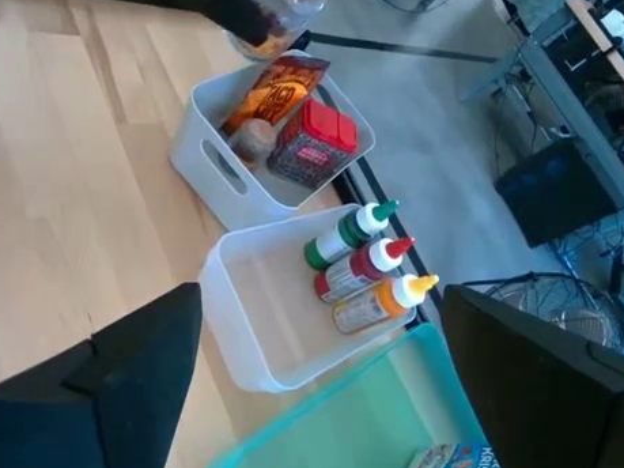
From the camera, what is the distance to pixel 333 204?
0.531 m

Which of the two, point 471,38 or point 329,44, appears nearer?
point 329,44

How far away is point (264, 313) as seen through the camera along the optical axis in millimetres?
409

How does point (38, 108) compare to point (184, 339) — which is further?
point (38, 108)

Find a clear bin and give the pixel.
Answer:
(261, 332)

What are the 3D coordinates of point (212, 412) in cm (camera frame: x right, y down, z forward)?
(-7.8, 14.0, 34.2)

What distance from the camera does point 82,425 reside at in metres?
0.054

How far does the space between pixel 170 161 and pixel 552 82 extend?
111.29 inches

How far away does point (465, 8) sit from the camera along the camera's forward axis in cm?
398.8

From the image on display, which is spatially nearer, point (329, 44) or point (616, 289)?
point (329, 44)

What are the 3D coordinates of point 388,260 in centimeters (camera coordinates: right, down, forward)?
(6.6, 2.3, 39.5)

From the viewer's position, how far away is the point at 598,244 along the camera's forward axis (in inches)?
122.15

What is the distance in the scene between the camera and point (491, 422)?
3.49 inches

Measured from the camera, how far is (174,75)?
1.551ft

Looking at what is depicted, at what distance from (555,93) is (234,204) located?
2.800 m

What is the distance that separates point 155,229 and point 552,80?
2.880 m

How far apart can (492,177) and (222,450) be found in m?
2.780

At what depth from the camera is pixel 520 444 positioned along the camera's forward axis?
0.081 m
